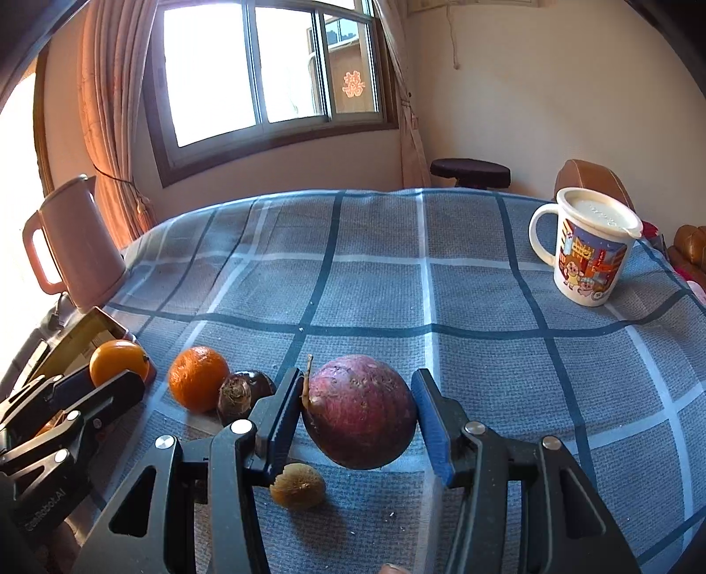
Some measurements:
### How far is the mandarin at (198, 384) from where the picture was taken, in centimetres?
around 14.7 centimetres

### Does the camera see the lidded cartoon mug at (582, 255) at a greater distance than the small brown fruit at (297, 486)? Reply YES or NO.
YES

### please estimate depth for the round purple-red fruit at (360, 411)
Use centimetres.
around 9.0 centimetres

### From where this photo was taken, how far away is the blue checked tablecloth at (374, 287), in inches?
around 10.0 inches

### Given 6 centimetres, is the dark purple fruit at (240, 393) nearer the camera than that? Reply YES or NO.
NO

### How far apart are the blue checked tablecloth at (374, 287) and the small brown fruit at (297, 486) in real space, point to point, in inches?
around 7.4 inches

